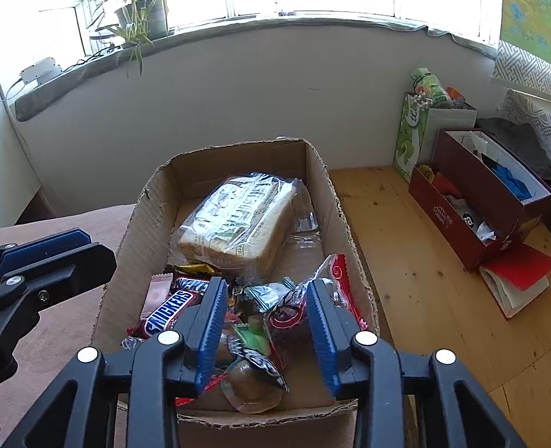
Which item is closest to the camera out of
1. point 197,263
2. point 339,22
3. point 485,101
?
point 197,263

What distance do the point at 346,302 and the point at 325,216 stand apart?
0.097 meters

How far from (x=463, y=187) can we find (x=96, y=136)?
0.955 m

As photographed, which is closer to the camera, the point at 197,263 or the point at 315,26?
the point at 197,263

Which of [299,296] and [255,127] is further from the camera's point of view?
[255,127]

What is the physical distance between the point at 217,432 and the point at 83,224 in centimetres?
31.6

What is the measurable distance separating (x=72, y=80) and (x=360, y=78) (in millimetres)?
750

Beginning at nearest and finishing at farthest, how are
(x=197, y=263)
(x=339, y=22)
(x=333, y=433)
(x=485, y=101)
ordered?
(x=333, y=433) < (x=197, y=263) < (x=339, y=22) < (x=485, y=101)

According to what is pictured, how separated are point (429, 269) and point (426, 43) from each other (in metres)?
0.573

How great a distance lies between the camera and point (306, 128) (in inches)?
27.11

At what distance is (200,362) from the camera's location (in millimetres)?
73

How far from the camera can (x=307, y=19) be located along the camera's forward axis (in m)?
0.493

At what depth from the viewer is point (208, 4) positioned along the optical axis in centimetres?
96.6

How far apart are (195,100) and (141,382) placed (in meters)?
0.658

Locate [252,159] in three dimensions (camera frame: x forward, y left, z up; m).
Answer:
(0.300, 0.026, 0.072)

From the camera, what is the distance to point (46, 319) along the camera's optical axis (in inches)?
8.17

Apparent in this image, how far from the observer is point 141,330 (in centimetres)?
17.6

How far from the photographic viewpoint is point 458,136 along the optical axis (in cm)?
57.9

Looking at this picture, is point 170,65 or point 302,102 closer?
point 170,65

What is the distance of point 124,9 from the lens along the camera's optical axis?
0.346 metres

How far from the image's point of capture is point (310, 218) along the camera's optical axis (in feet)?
0.915

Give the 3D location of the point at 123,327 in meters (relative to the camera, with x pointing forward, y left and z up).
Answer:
(0.169, 0.111, -0.078)

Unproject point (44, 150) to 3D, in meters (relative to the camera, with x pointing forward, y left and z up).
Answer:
(0.594, 0.706, 0.223)
